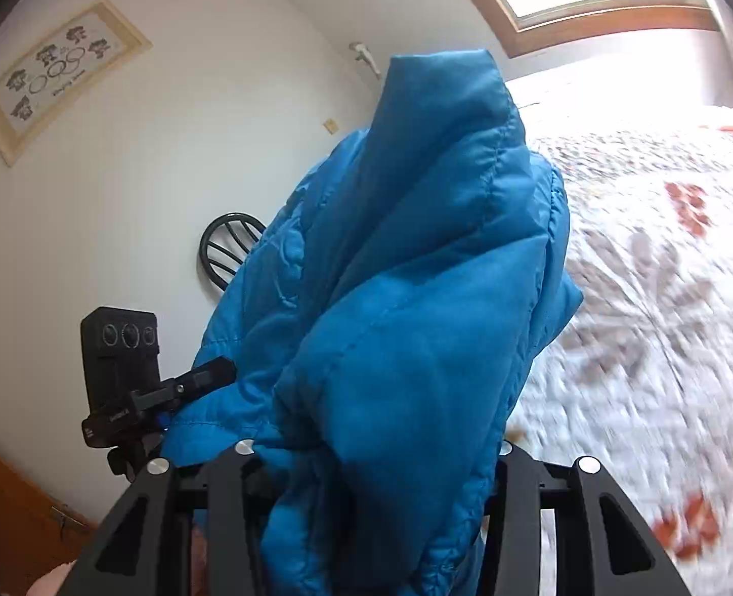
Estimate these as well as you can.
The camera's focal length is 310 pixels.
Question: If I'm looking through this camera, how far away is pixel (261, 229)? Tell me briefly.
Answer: From where the picture was taken, pixel (261, 229) is about 51.3 inches away.

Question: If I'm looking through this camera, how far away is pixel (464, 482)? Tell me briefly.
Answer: From where the picture was taken, pixel (464, 482) is about 2.4 inches away.

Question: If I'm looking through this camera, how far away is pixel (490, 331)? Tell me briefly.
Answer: From where the picture was taken, pixel (490, 331) is about 2.6 inches away.

